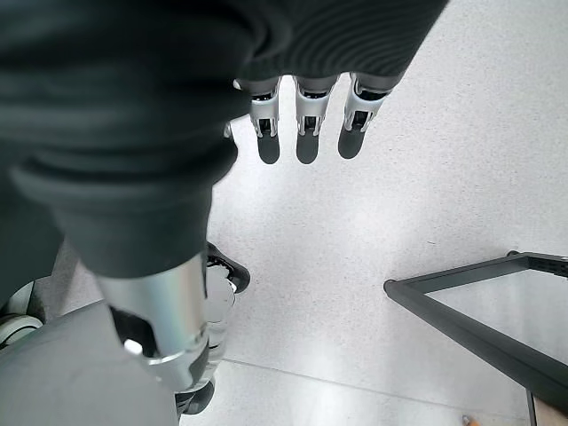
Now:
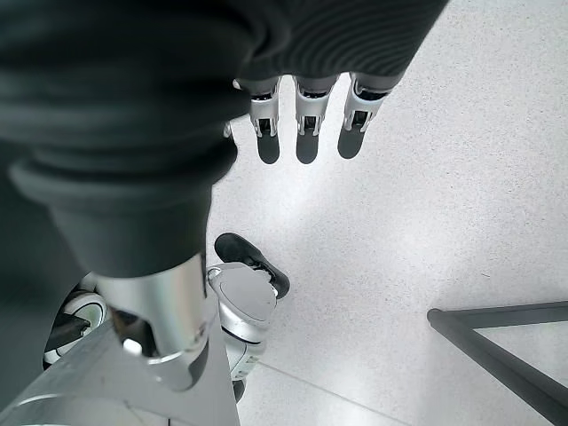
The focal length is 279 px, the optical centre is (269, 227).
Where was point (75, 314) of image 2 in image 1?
[6, 341]
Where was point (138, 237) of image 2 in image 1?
on the gripper
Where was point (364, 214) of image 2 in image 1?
[316, 196]
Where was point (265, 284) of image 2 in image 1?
[222, 280]
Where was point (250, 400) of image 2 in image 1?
[221, 399]
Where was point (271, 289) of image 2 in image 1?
[228, 285]
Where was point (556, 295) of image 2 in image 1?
[493, 254]
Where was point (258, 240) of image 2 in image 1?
[212, 234]
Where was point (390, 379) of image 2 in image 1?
[355, 352]
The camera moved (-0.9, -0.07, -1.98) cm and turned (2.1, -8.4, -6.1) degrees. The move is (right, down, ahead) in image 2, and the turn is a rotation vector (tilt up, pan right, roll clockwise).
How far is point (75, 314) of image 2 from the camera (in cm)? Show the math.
Same point in image 1: (6, 341)
Lens distortion: small
Without the rotation = (6, 341) rotated by (-2.1, 8.4, 6.1) degrees = (62, 315)
Shift in x = 62 − 75 = -13 px
Pixels from centre = 62 − 269 = -207 px
Depth = (focal length × move right − pixels from centre × move ahead) ÷ shift = (279 × (-0.9) − (-207) × (-1.98)) ÷ (-13) = (-251.1 − 409.86) ÷ (-13) = -660.96 ÷ (-13) = 50.8 cm
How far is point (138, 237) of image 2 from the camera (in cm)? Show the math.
Same point in image 1: it moves with the camera, so can't triangulate
Estimated depth ≈ 6.4 cm
